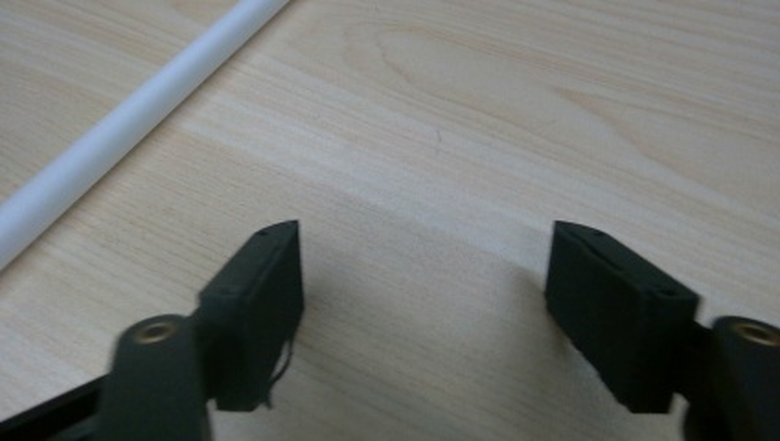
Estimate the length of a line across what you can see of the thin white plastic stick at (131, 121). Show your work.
Actual size ≈ 1.2 cm
Opposite edges: (117, 107), (144, 135)
Size in the image = √((144 − 117)² + (135 − 107)²) = 39 px
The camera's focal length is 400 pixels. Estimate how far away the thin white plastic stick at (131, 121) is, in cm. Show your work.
Depth = focal length × actual size ÷ size in the image = 400 × 1.2 ÷ 39 = 12.3 cm
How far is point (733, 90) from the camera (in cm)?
14.1
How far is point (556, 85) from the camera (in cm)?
14.2
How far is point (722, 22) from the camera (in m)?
0.158
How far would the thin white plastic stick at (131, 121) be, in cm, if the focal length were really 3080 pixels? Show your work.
Depth = focal length × actual size ÷ size in the image = 3080 × 1.2 ÷ 39 = 94.8 cm
